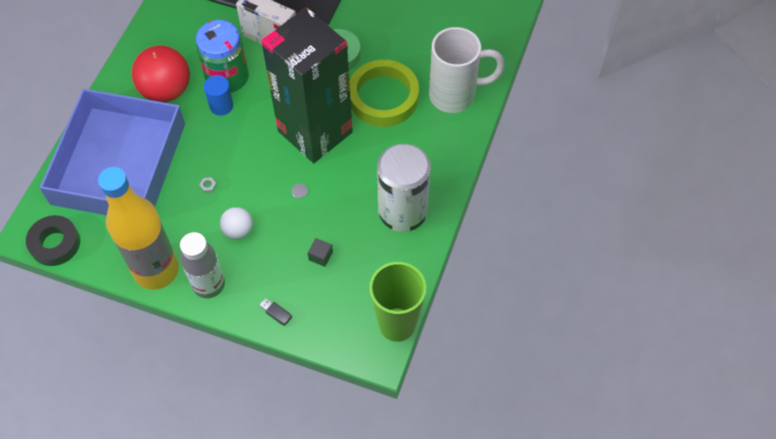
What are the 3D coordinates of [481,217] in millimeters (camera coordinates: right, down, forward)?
(214, -5, 2262)

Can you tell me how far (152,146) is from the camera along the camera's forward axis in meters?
1.377

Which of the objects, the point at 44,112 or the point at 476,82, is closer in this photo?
the point at 476,82

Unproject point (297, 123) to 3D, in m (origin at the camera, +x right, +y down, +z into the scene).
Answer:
(-0.119, -0.126, 1.308)

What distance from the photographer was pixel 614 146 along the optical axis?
92.58 inches

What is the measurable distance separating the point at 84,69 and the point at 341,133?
132.3 cm

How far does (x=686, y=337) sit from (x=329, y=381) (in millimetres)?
769

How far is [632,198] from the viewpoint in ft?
7.497

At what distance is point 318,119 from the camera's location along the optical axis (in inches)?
50.80

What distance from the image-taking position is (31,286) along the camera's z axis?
218.3 centimetres

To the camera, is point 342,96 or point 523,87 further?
point 523,87

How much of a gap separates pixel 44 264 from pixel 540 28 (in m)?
1.583

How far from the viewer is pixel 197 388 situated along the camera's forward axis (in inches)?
81.57

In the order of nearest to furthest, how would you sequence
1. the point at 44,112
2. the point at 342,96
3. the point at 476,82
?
the point at 342,96
the point at 476,82
the point at 44,112

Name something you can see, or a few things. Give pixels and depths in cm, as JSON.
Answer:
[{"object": "ball", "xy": [236, 223], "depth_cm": 127.7}, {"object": "cup", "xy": [397, 295], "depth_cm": 123.1}]

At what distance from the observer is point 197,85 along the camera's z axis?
143.0 centimetres

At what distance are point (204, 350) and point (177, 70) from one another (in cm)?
89.4

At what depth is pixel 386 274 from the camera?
3.875 feet
